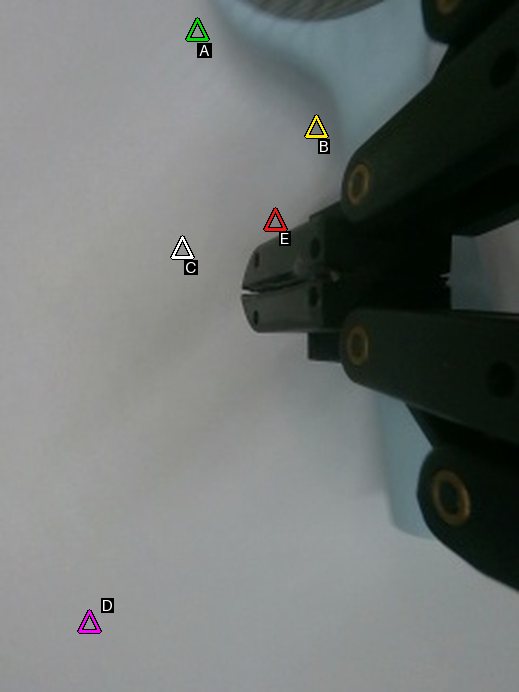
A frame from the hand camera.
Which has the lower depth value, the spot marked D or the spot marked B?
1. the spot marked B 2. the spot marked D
1. the spot marked B
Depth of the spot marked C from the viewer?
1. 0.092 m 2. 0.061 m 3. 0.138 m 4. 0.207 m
3. 0.138 m
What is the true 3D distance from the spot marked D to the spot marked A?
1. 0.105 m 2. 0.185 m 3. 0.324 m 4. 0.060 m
2. 0.185 m
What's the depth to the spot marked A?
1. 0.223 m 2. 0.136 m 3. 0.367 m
2. 0.136 m
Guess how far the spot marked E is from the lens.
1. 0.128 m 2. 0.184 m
1. 0.128 m
